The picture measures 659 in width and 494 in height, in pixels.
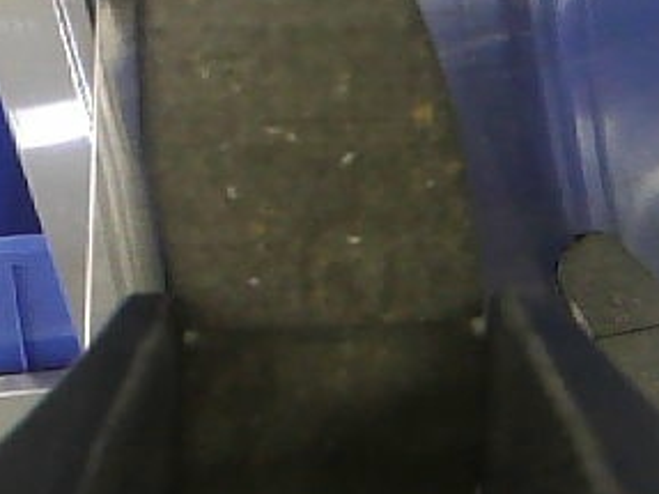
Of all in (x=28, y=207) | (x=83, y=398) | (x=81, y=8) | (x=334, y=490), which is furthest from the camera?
(x=28, y=207)

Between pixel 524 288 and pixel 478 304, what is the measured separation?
32.9 centimetres

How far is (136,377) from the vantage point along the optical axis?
9.8 cm

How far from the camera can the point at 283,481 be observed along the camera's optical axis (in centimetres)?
11.5

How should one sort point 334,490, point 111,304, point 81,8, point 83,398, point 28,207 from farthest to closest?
point 28,207
point 81,8
point 111,304
point 334,490
point 83,398

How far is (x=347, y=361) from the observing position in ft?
0.365

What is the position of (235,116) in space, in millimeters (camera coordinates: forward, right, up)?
(109, -9, 12)

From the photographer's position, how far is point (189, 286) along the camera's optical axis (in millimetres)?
111

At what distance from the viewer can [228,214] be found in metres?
0.109

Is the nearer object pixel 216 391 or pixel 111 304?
pixel 216 391

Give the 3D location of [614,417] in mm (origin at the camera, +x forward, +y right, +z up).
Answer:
(97, 24, -14)

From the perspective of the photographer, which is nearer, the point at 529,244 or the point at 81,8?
the point at 529,244

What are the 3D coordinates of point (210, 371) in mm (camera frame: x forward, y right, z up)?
(112, -11, -12)

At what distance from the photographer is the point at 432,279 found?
111 millimetres

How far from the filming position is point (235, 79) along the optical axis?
109 millimetres

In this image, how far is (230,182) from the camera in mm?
109

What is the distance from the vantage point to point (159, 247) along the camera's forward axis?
0.365 ft

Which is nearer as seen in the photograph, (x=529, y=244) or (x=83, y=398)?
(x=83, y=398)

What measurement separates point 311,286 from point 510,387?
0.022m

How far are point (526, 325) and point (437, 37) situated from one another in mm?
458

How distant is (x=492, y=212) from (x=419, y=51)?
36.0cm

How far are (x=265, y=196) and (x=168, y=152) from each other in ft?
0.033

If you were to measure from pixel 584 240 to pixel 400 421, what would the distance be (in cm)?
34.2
